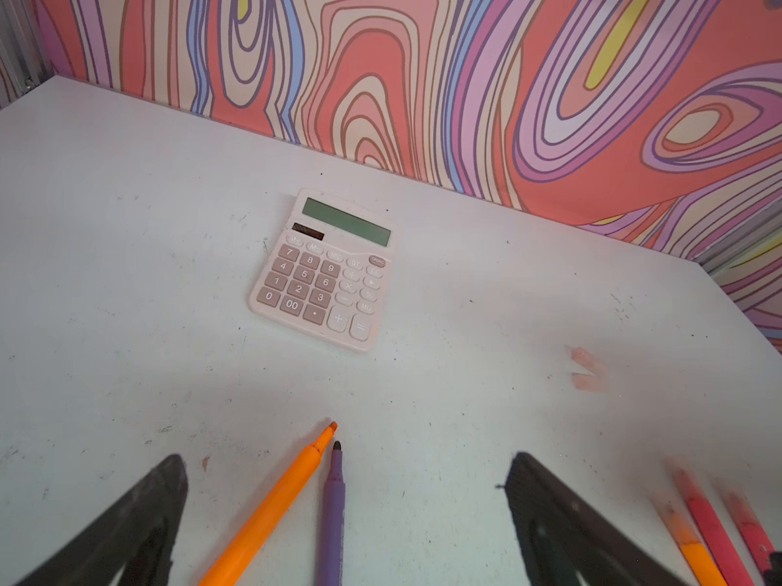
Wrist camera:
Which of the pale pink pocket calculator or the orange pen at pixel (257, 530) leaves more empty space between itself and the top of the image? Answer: the orange pen
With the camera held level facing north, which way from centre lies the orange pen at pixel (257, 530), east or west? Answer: west
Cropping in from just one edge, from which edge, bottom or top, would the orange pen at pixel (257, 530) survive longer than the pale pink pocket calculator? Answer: top
